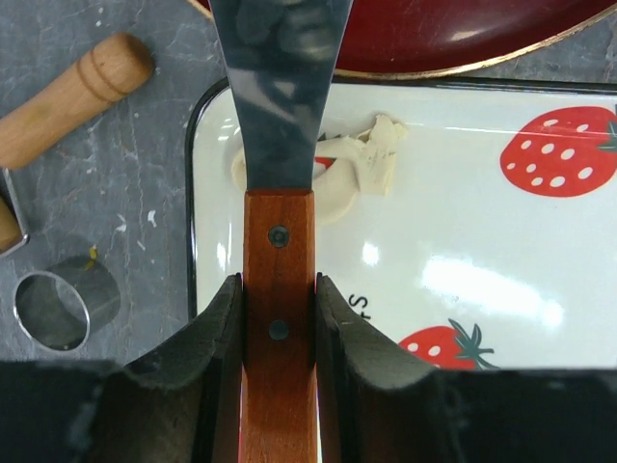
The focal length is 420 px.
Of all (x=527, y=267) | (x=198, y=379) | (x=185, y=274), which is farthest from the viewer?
(x=185, y=274)

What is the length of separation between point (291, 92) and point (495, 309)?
0.587ft

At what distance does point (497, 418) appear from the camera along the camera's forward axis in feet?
0.105

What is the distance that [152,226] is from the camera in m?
0.268

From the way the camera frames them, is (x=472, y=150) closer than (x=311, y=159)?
No

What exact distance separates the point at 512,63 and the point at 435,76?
4.6 centimetres

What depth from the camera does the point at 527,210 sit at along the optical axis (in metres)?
0.219

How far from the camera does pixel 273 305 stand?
0.129m

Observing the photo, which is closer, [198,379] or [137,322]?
[198,379]

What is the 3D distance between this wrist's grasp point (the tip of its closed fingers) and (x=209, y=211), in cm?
11.4

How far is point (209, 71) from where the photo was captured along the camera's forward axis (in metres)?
0.233

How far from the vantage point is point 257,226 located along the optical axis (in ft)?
0.410

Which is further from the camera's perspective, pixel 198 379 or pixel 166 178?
pixel 166 178

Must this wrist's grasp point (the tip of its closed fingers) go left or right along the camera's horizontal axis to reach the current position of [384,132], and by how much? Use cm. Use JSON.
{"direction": "right", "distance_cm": 4.8}

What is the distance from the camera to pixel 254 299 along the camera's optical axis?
12.9 cm

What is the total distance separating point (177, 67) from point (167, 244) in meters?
0.110

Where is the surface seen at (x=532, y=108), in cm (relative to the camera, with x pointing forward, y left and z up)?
(19.8, -10.4, 5.7)

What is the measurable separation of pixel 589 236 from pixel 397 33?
140mm

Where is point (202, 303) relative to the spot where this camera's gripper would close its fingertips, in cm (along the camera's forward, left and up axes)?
(11.6, 5.9, -2.7)

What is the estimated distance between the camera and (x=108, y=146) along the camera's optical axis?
0.847 feet

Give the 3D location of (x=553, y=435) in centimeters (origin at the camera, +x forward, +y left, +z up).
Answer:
(3.1, -1.8, -1.5)

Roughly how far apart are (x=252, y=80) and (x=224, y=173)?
124 millimetres

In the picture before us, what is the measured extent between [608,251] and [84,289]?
30.1 cm

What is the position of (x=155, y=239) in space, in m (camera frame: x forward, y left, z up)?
(0.271, 0.101, -0.005)

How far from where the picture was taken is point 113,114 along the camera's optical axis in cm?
25.1

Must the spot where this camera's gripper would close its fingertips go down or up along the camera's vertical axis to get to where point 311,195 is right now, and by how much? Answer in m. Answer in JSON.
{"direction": "up", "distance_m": 0.030}

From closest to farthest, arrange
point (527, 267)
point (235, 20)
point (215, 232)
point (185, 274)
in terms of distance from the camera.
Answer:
point (235, 20)
point (527, 267)
point (215, 232)
point (185, 274)
